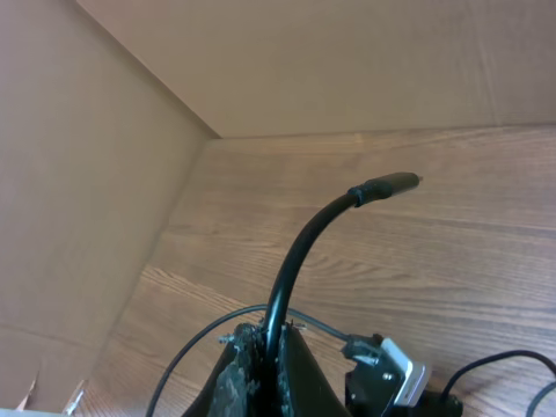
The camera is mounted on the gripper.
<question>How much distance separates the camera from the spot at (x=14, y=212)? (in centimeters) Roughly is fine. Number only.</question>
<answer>74</answer>
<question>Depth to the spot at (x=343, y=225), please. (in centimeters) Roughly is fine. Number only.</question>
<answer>65</answer>
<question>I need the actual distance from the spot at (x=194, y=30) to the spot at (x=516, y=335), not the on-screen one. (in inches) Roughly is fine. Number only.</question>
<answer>26</answer>
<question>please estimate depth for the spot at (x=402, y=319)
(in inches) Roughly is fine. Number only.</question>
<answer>20</answer>
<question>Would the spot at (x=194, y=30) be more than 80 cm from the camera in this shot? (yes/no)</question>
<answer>No</answer>
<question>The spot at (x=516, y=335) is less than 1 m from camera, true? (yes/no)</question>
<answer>Yes</answer>
